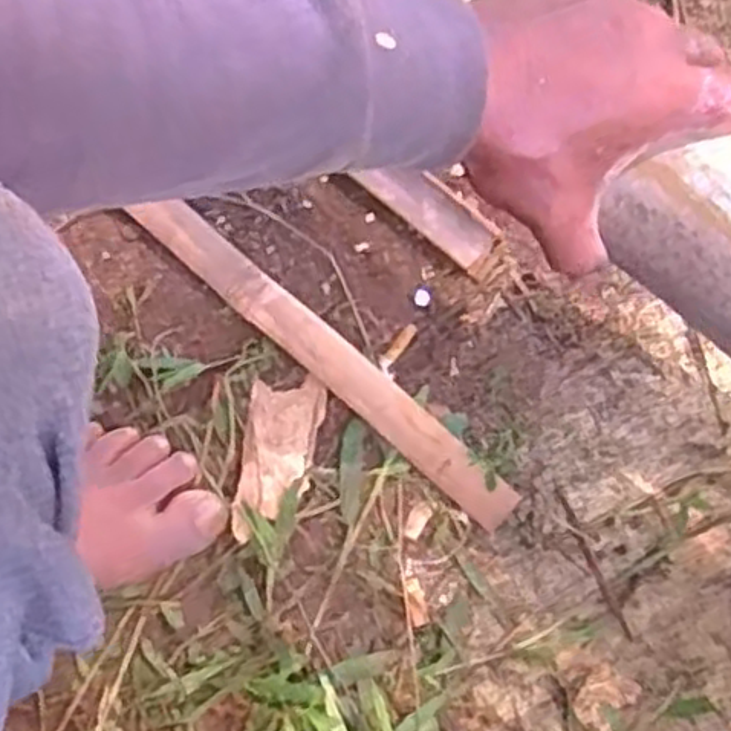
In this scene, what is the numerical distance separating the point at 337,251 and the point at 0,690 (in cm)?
40.6

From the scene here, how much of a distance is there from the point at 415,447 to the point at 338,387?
0.196ft

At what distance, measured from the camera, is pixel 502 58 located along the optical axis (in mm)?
361

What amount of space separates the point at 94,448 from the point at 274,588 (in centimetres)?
13.9

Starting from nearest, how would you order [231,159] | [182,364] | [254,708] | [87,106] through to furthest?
[87,106], [231,159], [254,708], [182,364]

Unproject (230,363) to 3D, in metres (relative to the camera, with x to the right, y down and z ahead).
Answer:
(-0.085, -0.002, 0.616)

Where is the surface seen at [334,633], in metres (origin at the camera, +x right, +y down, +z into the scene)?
(-0.018, 0.156, 0.572)

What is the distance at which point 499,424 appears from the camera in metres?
0.607

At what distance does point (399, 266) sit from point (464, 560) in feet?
0.633

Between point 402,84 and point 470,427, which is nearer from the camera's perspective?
point 402,84

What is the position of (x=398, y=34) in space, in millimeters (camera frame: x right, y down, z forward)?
(12, -118, 344)

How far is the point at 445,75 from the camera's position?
35.0cm

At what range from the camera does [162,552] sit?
1.895 ft

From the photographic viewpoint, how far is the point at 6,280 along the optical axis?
0.227 m

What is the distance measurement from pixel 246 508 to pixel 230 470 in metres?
0.038

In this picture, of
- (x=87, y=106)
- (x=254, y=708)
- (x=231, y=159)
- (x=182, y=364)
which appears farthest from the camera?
(x=182, y=364)

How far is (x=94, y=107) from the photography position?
304mm

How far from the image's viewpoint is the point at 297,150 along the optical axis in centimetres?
34.2

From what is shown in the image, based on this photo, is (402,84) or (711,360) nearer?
(402,84)

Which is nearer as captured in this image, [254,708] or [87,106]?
[87,106]

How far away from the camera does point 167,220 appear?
0.631m

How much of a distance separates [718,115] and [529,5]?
3.38 inches

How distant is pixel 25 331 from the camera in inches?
8.83
